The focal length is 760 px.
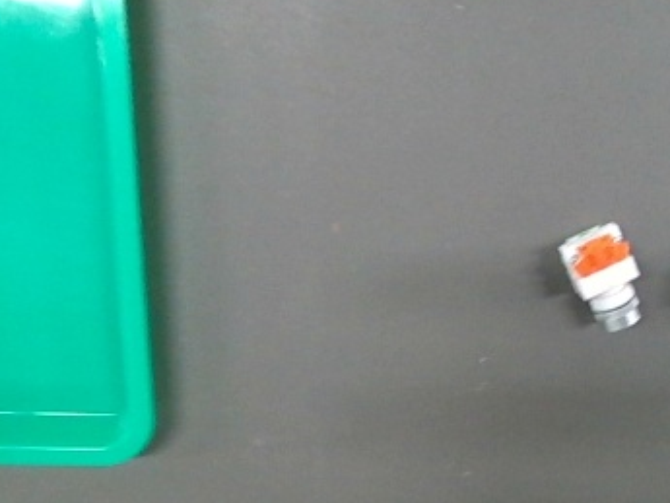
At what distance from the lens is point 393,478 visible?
523mm

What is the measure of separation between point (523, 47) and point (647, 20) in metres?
0.076

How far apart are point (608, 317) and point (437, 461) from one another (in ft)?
0.514

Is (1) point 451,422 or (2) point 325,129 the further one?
(1) point 451,422

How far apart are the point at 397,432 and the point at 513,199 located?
0.178 meters

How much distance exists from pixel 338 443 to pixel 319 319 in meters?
0.092

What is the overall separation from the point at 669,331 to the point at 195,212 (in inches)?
12.69

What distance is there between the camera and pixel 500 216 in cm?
47.9

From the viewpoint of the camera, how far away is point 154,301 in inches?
19.92

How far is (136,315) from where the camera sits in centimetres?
48.4

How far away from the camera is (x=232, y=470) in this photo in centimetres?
52.9

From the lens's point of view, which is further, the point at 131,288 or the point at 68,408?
the point at 68,408

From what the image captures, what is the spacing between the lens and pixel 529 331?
0.493 metres

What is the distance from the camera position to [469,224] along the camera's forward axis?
48.1 centimetres

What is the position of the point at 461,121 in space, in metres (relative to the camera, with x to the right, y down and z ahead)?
(0.079, -0.080, 0.468)

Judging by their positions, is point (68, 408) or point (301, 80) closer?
point (301, 80)

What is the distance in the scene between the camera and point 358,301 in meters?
0.497

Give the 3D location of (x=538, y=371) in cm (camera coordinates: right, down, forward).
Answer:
(13.9, 8.2, 49.9)

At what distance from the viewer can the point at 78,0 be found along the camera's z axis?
0.470 m

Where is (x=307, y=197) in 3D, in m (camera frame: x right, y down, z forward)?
(-0.016, -0.033, 0.485)

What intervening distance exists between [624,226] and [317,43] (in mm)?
224
